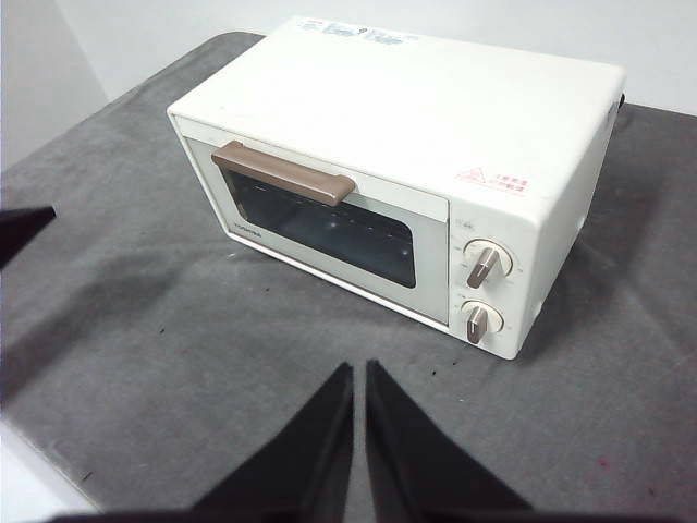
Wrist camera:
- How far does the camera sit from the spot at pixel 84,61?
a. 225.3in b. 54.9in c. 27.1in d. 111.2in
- b
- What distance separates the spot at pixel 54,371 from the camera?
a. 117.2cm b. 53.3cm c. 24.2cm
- b
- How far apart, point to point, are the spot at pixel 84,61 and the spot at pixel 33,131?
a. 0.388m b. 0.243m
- b
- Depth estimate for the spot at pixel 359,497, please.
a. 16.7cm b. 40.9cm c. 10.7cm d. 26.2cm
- b
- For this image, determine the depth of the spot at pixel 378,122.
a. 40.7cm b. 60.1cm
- a
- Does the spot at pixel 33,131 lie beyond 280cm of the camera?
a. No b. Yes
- a
